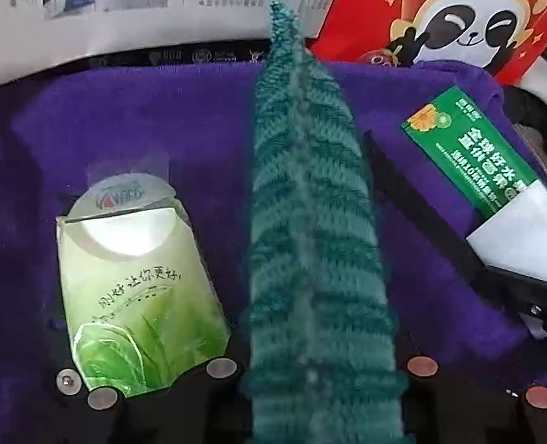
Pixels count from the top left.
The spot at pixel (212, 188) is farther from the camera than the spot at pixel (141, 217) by 4.8 cm.
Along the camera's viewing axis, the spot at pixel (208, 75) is 18.6 cm out.
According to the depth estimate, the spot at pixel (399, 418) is 6.7 cm from the camera.
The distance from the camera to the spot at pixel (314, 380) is 6.5 cm.
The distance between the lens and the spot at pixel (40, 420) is 10.8 cm.
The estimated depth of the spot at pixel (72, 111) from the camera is 16.2 cm.
